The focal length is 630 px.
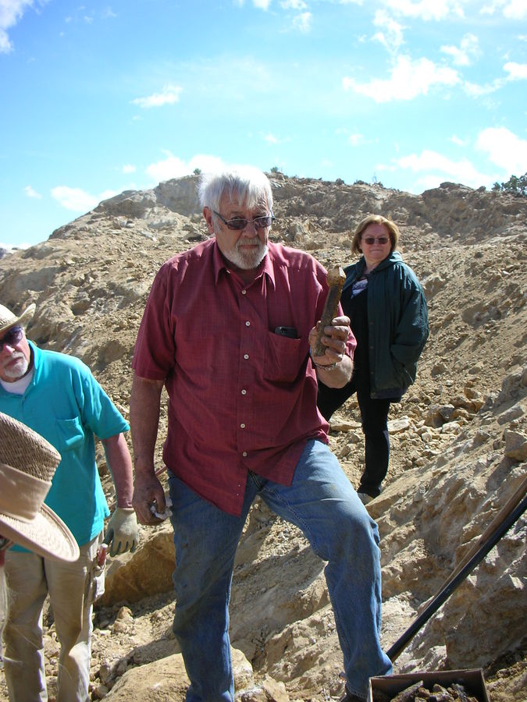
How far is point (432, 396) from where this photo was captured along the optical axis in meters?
6.39

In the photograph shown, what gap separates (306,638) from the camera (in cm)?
352

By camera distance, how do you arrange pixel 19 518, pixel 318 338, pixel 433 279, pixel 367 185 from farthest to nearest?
pixel 367 185
pixel 433 279
pixel 318 338
pixel 19 518

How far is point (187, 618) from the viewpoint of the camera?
8.89ft

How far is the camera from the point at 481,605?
8.35 ft

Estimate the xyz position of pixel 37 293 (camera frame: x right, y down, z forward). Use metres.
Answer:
(-4.83, -1.23, 13.52)

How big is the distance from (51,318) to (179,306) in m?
10.0

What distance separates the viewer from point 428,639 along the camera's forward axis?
2822 millimetres

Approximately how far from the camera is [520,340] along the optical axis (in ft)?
20.7

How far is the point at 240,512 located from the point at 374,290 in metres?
2.26

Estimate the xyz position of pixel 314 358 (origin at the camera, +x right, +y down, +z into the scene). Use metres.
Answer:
(0.21, 0.03, 2.62)

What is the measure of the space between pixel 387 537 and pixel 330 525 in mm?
1765

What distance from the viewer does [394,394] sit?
4406mm

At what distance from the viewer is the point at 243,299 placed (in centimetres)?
283

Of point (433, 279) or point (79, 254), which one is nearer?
point (433, 279)

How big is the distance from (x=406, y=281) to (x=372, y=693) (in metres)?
3.04

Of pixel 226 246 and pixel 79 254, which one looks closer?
pixel 226 246

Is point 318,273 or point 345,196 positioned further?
point 345,196

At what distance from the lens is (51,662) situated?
4.42 meters

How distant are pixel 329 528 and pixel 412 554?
1.52 metres

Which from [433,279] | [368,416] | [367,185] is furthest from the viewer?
[367,185]

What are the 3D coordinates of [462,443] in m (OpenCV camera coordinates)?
(1.43, 0.66, 4.54)

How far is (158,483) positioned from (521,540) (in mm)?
1608
